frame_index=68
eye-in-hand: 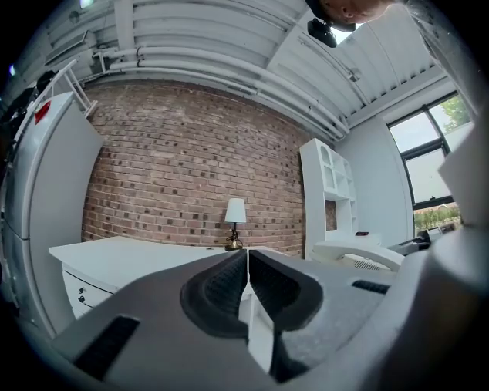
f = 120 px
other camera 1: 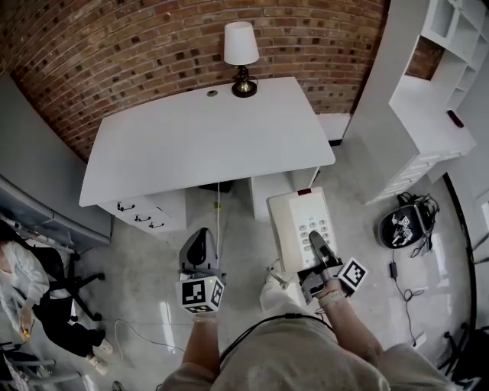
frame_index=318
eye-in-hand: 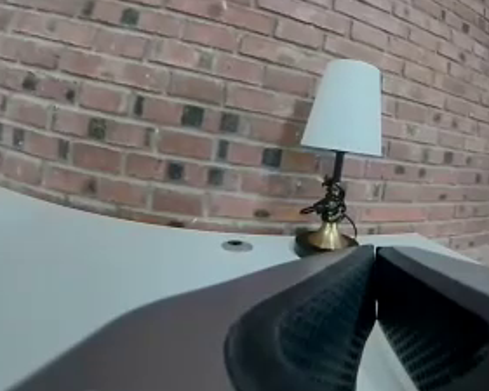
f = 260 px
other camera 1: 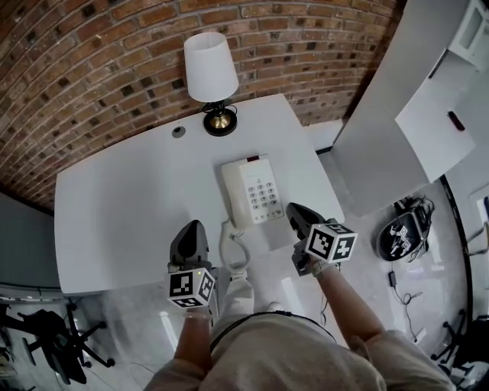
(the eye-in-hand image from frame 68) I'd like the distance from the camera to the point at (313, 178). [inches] It's about 44.3 inches away.
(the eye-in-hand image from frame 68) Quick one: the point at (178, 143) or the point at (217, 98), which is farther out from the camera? The point at (217, 98), by depth.
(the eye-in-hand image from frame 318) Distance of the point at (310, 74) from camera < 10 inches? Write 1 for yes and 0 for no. 0
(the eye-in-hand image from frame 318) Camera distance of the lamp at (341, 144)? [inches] About 16.1 inches from the camera.
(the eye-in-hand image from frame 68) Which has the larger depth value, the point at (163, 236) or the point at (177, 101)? The point at (177, 101) is the more distant one.
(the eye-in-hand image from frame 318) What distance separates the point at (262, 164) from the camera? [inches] It's roughly 22.9 inches from the lens.
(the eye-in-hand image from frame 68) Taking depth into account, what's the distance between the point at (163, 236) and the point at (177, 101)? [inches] Best guess: 50.8 inches.
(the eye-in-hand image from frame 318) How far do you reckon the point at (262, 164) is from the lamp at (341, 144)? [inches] Estimated: 8.3 inches.
